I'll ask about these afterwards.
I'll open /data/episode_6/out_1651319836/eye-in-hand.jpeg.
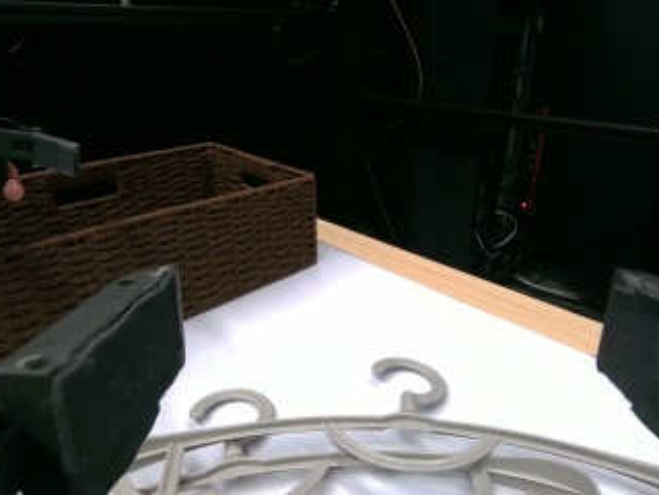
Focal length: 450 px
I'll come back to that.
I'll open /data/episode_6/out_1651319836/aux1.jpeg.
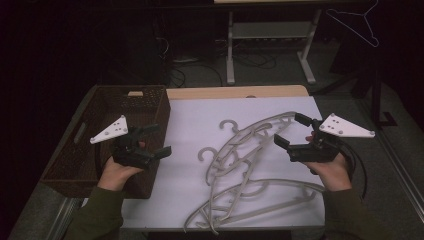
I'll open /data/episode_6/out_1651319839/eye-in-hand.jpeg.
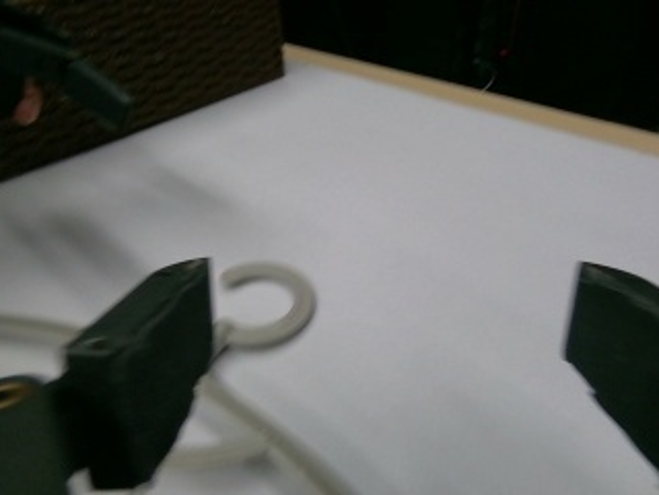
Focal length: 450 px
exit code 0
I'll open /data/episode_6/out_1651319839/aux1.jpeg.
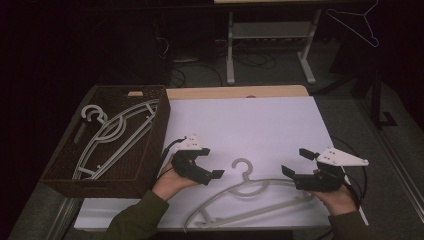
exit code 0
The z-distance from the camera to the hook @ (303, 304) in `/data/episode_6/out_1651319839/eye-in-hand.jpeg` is 25.3 centimeters.
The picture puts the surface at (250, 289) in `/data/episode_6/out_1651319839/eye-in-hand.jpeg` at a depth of 26.9 centimeters.
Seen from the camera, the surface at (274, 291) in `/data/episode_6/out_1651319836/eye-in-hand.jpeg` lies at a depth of 53.7 centimeters.
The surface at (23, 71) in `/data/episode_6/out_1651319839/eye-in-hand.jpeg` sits 24.7 centimeters from the camera.
